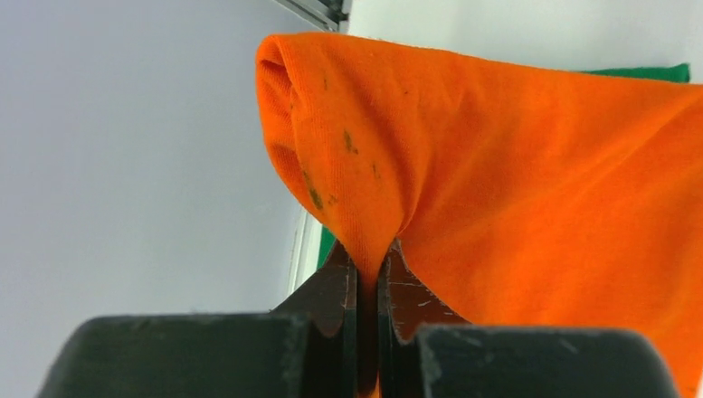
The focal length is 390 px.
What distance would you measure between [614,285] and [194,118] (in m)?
0.325

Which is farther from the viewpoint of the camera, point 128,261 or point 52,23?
point 128,261

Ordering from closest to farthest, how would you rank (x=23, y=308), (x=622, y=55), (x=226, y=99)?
(x=622, y=55) < (x=23, y=308) < (x=226, y=99)

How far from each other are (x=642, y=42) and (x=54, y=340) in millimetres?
444

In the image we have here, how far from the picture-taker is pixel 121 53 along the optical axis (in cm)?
28.3

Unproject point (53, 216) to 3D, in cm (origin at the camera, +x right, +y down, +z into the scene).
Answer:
(-20.0, 1.2, 27.0)

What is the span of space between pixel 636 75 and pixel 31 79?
375 mm

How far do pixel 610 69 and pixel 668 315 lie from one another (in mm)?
152

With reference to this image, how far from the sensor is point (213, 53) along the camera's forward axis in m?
0.337

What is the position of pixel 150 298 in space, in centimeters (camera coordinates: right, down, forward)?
(-16.9, 8.4, 33.5)

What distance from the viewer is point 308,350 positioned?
37mm

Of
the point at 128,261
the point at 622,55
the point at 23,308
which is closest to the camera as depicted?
the point at 622,55

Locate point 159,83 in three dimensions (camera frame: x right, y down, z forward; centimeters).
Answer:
(-14.9, -9.0, 30.8)

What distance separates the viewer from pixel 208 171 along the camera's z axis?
355 mm

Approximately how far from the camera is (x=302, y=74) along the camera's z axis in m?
0.109

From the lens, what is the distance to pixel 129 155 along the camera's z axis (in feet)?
0.985

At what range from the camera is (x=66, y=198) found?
27.3 centimetres

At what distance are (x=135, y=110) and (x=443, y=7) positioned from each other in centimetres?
25.9

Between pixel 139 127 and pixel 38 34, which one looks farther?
pixel 139 127

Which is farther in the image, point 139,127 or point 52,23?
point 139,127

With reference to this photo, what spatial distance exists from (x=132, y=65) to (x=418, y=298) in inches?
11.57

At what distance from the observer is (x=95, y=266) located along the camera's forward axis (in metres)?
0.296

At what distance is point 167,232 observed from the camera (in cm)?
33.6
